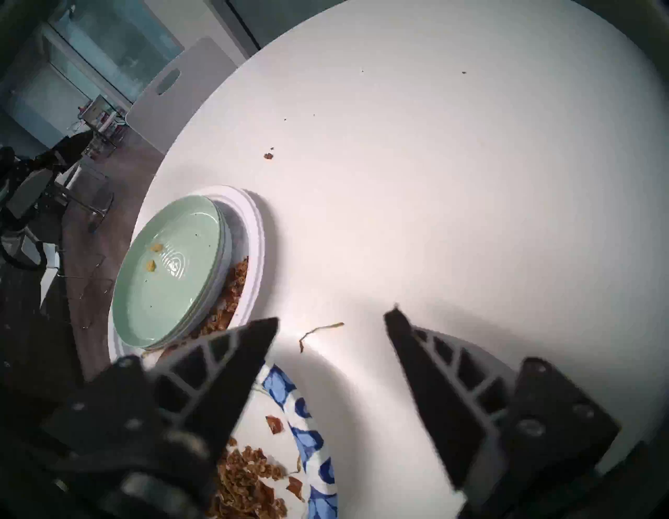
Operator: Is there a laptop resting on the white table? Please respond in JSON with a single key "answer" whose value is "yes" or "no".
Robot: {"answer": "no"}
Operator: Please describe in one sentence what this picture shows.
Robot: Two black gripper fingers are positioned over a round white table that holds stacked dishes, a blue-and-white rimmed plate and scattered brown food scraps.
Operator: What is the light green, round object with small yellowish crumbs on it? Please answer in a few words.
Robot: A green plate or shallow dish
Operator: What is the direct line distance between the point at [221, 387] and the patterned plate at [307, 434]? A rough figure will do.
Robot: 3in
